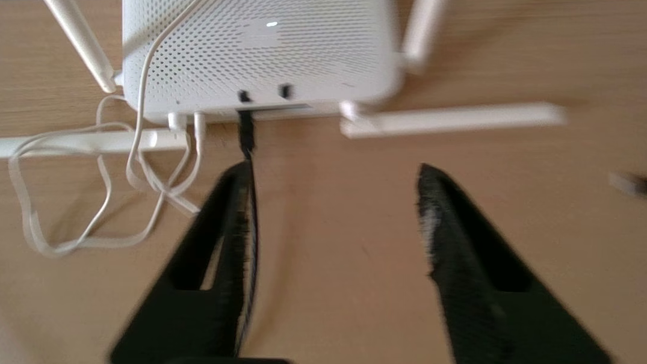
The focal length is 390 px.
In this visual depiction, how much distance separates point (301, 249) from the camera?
0.293 m

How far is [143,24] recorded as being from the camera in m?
0.231

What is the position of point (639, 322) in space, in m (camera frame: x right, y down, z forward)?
(0.231, 0.103, 0.297)

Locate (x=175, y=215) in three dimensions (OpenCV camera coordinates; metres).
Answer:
(-0.113, 0.026, 0.295)

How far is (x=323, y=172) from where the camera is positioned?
0.997ft

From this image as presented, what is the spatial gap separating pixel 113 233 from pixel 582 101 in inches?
14.69

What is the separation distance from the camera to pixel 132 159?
30.3 centimetres

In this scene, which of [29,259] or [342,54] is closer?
[342,54]

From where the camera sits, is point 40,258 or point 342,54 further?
point 40,258

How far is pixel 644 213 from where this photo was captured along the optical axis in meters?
0.315

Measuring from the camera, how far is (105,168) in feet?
0.976

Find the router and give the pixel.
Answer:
[260, 35]

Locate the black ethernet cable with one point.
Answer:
[245, 133]

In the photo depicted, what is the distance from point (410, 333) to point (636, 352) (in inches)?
6.44

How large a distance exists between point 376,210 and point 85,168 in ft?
0.743

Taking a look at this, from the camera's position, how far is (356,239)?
298mm

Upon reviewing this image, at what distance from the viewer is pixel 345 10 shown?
0.245 m

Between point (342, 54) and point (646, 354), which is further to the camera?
point (646, 354)

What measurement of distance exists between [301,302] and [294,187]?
85 mm
